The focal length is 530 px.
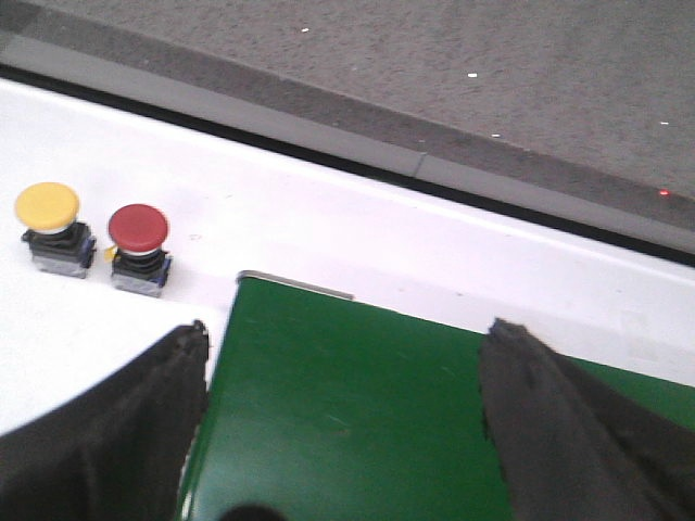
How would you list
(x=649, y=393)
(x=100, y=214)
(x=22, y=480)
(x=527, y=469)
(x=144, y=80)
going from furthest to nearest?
(x=144, y=80)
(x=100, y=214)
(x=649, y=393)
(x=527, y=469)
(x=22, y=480)

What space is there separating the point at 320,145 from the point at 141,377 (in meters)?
0.437

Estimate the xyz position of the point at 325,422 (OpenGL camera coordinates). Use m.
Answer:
(-0.014, -0.111, -0.319)

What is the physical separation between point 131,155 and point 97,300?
0.144 m

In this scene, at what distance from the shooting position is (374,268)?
1.528 ft

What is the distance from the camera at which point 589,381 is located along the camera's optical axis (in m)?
0.086

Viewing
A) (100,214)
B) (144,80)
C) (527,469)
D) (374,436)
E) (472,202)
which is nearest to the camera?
(527,469)

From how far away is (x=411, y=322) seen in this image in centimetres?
36.8

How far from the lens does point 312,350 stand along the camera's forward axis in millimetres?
341

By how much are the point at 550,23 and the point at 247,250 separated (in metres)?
0.411

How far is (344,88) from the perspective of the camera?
0.446 metres

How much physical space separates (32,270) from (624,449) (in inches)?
16.59

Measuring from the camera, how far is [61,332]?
0.374 meters

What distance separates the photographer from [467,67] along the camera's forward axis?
0.502 metres

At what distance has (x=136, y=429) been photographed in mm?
82

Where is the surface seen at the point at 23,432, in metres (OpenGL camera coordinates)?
(-0.043, -0.026, -0.070)

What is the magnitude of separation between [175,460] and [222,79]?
0.400 m

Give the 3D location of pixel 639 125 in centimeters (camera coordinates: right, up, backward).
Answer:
(27.8, 10.6, -51.4)

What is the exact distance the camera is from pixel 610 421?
75mm

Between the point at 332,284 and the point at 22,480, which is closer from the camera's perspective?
the point at 22,480

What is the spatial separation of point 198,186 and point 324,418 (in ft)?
0.809

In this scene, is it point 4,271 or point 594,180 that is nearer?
point 4,271
